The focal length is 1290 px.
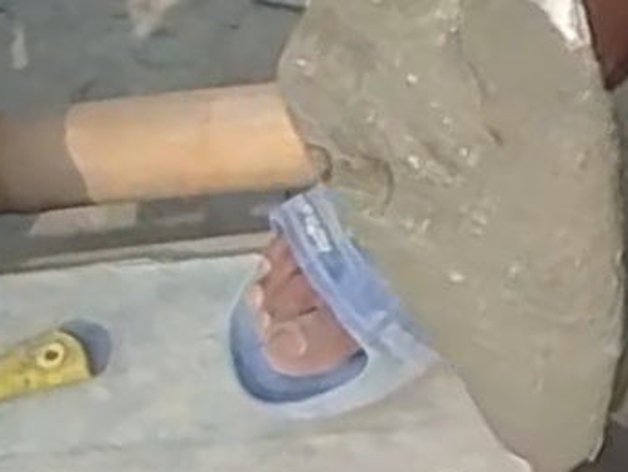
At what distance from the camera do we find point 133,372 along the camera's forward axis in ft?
2.159

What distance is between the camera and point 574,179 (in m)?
0.351

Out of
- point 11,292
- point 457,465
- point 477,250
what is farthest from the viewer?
point 11,292

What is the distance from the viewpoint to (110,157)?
0.750 m

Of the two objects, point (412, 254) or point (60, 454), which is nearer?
point (412, 254)

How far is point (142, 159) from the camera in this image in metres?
0.752

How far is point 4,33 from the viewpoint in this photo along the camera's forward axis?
279.0cm

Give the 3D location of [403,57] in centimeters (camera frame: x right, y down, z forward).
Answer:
(2.5, -5.0, 35.9)

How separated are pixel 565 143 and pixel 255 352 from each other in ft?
1.055

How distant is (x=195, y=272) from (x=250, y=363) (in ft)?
0.234

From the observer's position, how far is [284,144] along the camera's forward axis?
2.487 ft

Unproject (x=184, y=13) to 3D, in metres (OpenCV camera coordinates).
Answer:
(-0.282, -0.485, 2.793)

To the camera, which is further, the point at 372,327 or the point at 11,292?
the point at 11,292

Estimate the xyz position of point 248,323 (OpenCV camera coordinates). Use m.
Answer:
(-0.033, 0.044, 0.653)

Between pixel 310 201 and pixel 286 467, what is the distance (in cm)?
13.6

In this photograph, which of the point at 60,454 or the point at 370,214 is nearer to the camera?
the point at 370,214

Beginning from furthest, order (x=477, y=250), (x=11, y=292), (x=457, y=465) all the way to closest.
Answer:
1. (x=11, y=292)
2. (x=457, y=465)
3. (x=477, y=250)

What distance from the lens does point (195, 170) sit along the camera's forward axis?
2.504 ft

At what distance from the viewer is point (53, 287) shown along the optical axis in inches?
27.39

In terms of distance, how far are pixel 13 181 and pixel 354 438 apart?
0.873ft

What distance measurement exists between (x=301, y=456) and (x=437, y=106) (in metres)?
0.301

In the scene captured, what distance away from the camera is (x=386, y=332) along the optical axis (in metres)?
0.617

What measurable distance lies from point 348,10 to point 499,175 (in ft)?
0.206
